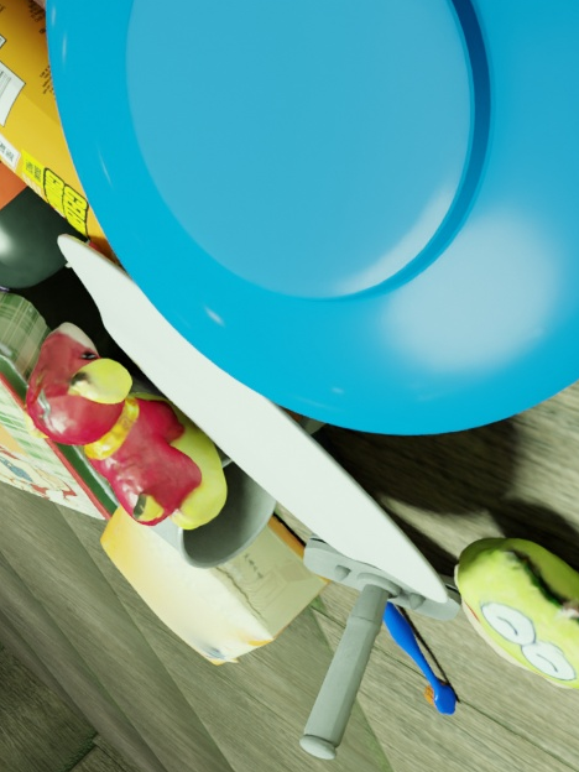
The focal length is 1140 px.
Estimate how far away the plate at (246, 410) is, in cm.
53.2
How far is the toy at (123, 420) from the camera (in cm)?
60.7
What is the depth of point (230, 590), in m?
0.81
